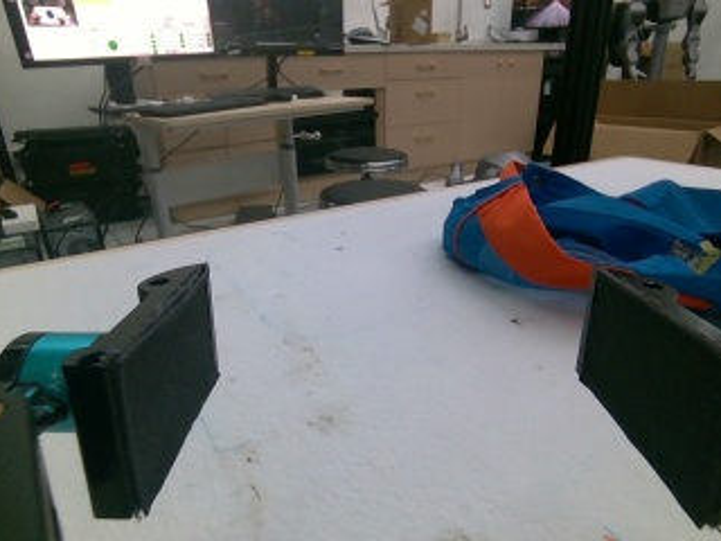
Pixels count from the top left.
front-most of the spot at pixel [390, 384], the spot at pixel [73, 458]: the spot at pixel [73, 458]
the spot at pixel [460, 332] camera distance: 0.264 metres
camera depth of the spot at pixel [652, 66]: 3.250 metres
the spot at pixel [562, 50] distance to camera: 3.518 metres
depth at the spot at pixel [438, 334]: 0.263 metres
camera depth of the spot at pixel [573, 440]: 0.189 metres
